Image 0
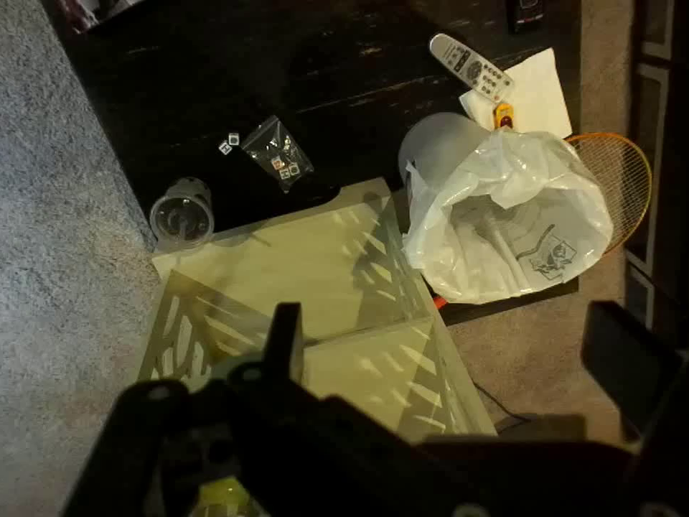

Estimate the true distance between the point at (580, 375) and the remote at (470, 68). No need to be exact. 51 inches.
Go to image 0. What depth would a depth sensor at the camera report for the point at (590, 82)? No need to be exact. 52 inches.
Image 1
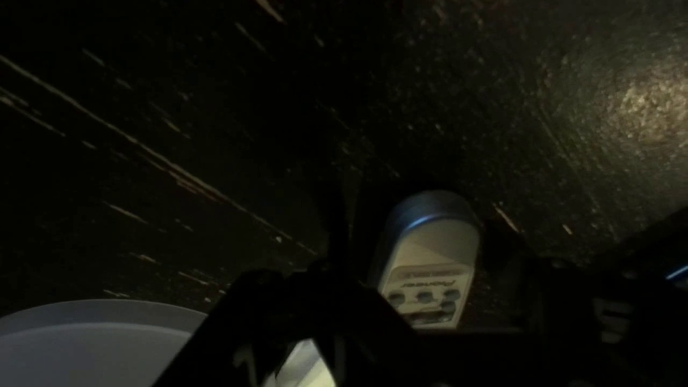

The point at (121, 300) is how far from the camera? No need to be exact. 7 inches.
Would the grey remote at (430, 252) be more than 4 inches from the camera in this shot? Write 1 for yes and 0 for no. 1
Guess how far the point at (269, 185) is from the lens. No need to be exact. 6 inches.
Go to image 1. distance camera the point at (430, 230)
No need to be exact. 6 inches.
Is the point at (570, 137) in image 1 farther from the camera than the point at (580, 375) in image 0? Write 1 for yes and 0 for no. 0
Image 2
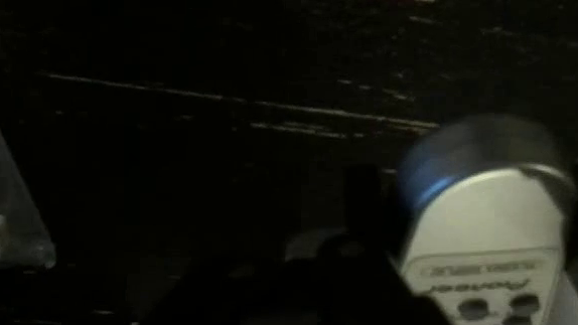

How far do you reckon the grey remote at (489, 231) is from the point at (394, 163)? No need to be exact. 8 inches.
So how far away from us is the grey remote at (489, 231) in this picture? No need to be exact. 6 inches.
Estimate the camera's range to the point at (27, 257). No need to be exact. 15 inches.
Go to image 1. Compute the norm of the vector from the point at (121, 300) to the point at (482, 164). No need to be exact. 7 inches.
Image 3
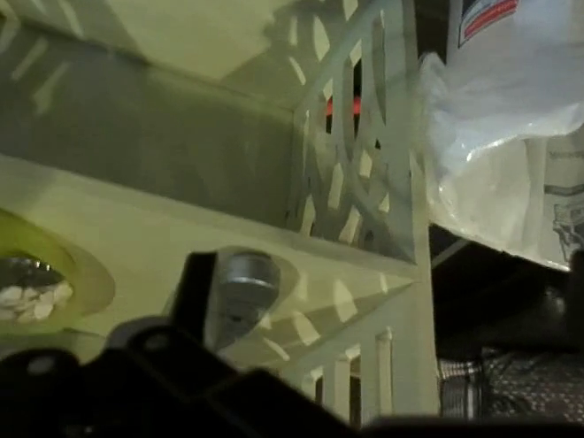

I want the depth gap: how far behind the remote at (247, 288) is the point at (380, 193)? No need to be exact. 4 inches.
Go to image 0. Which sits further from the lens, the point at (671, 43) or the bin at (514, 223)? The point at (671, 43).
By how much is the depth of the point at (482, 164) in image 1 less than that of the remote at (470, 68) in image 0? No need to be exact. 28 inches.
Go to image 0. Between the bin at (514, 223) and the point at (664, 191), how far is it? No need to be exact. 29 inches.
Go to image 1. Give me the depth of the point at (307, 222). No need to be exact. 6 inches.
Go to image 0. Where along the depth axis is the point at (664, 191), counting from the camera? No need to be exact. 52 inches.
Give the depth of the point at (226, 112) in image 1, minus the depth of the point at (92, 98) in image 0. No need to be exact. -28 inches.
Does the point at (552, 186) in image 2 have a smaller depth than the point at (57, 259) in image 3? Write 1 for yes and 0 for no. 1
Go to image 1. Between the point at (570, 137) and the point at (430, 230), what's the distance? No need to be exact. 3 inches.
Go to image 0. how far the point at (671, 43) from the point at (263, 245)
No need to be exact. 40 inches.
